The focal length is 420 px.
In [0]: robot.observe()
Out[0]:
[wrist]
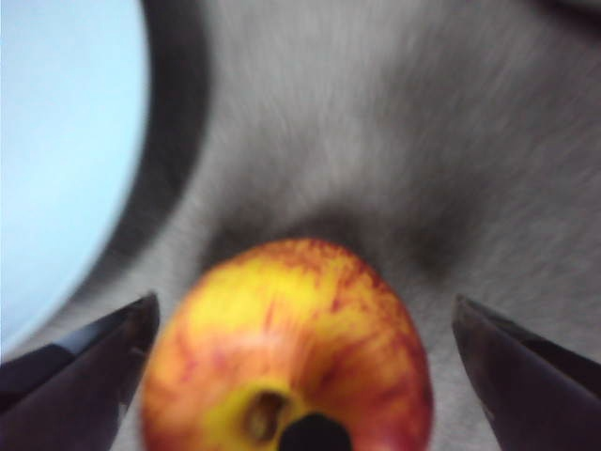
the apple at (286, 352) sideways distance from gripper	4 millimetres left
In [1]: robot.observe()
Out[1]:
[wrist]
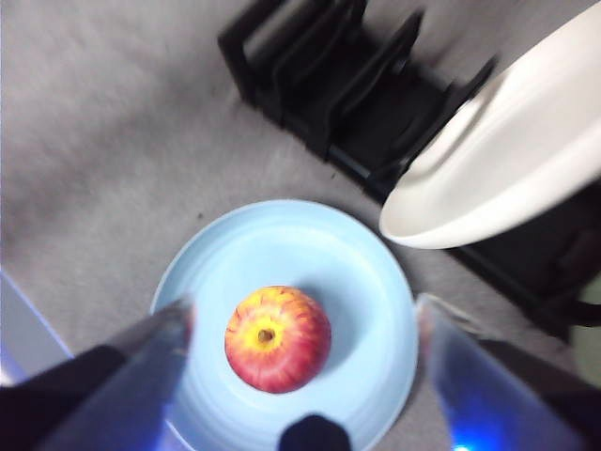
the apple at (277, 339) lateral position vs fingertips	19 millimetres left
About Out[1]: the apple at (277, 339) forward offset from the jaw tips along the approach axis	104 millimetres
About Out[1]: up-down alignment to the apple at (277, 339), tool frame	90 millimetres down
